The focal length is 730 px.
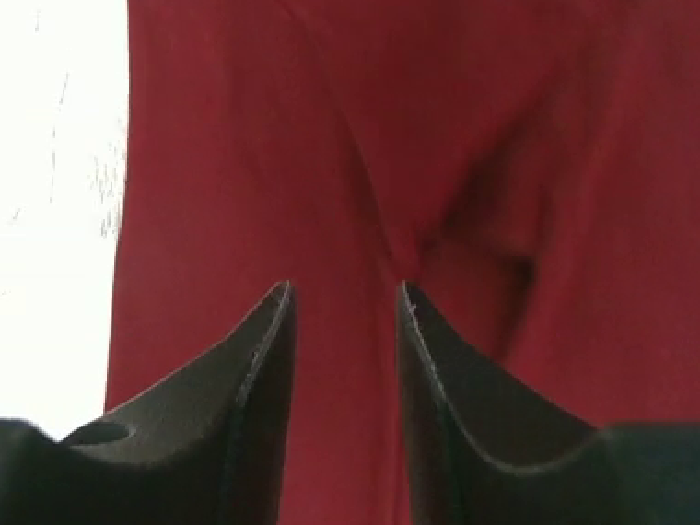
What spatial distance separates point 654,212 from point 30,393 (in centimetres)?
22.7

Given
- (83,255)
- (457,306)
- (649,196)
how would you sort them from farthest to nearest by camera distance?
(83,255) → (457,306) → (649,196)

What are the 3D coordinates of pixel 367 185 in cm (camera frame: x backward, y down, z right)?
(-22.5, -2.4, 0.5)

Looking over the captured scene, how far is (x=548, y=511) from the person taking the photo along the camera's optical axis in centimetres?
4.7

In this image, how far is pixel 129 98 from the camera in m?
0.231

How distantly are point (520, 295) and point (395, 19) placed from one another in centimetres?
9.3

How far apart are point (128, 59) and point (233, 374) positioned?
0.165m

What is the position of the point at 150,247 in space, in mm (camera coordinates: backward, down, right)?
(-243, -5, -67)

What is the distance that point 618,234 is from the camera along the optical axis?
0.707 feet

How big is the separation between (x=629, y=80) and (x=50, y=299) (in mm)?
207

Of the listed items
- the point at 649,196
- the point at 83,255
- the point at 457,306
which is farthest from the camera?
the point at 83,255

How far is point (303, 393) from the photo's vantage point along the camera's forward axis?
9.76 inches

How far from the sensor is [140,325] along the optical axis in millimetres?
253

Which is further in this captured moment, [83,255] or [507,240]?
[83,255]

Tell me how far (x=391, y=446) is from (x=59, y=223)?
138mm

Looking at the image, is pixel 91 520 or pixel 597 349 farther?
pixel 597 349

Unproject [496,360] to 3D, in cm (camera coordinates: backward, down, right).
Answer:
(-23.3, 3.1, 4.7)

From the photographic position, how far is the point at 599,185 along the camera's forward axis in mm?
213

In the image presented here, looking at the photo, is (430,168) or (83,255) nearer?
(430,168)

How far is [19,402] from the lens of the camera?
0.275 metres

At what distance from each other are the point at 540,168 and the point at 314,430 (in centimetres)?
11.5

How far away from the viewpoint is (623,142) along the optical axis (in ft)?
0.682

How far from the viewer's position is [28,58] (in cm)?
23.9
